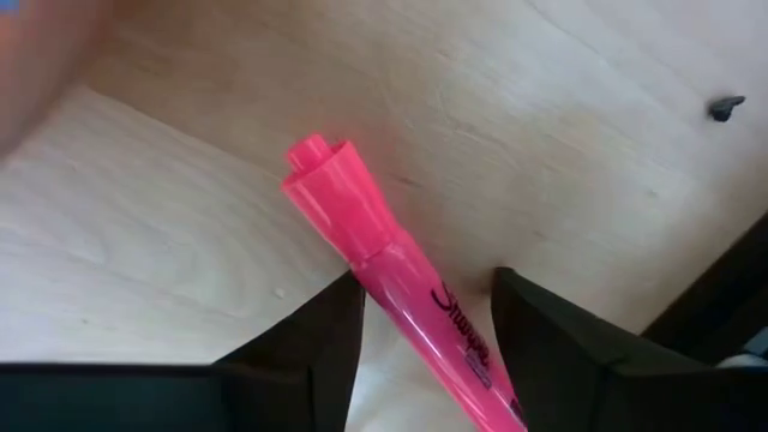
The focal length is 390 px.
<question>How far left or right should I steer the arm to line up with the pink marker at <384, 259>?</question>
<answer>Probably 0.4in to the left.</answer>
